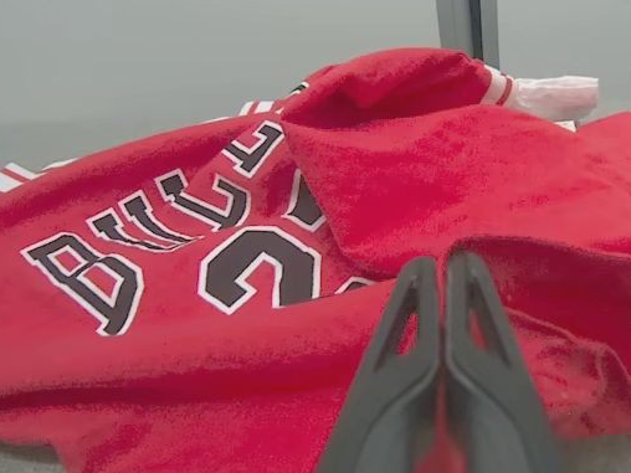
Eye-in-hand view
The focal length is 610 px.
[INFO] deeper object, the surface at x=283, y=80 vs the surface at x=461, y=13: surface at x=283, y=80
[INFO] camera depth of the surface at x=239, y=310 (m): 0.221
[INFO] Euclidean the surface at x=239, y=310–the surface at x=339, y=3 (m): 0.533
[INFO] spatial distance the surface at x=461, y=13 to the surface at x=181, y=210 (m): 0.472
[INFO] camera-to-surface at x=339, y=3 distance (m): 0.671
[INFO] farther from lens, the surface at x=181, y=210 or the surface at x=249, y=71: surface at x=249, y=71
